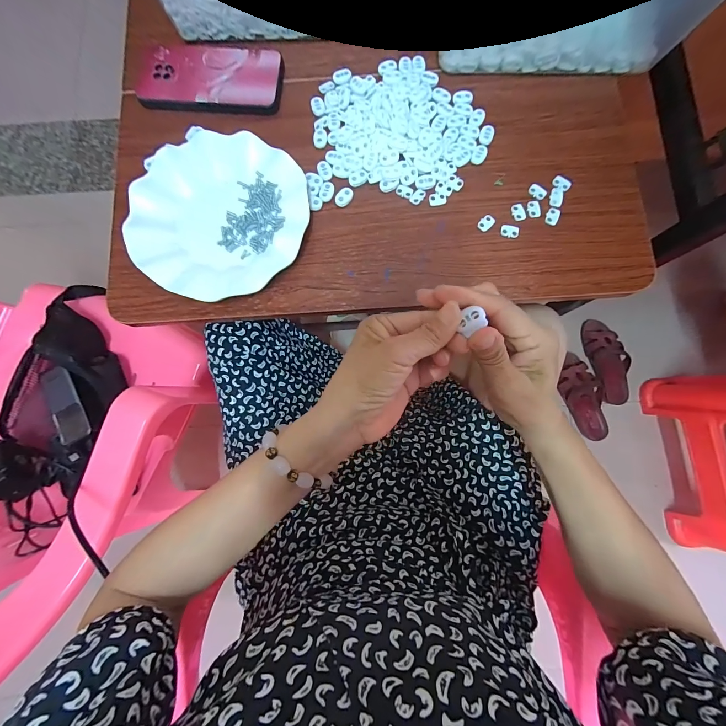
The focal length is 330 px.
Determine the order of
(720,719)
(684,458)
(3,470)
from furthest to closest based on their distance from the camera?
(684,458) > (3,470) > (720,719)

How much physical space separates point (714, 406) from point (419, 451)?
0.72 m

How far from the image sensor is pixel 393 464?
1.537 ft

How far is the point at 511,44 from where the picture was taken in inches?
14.43

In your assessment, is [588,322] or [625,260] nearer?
[625,260]

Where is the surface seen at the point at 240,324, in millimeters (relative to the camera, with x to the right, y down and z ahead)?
(-166, -53, 442)

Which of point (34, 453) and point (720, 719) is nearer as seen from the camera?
point (720, 719)

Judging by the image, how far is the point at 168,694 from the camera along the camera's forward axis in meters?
0.20

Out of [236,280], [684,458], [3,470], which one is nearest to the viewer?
[236,280]

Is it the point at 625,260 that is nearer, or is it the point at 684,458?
the point at 625,260

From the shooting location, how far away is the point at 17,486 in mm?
516

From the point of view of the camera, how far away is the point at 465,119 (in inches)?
14.66

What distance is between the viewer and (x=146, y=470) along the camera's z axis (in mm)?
530

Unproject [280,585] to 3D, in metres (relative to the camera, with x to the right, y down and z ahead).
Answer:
(-0.086, 0.231, 0.339)

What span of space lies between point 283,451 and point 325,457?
0.03 meters

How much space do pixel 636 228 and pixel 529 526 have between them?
35.9 cm

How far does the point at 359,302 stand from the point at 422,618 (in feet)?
0.91

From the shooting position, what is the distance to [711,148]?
1.250 feet

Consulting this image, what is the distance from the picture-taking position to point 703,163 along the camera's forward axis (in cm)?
38.7

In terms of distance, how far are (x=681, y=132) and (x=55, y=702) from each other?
0.78 m

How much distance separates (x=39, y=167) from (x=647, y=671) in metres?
1.68

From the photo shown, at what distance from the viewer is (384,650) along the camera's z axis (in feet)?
0.65

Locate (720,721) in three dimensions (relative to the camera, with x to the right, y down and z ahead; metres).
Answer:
(0.195, 0.196, 0.178)
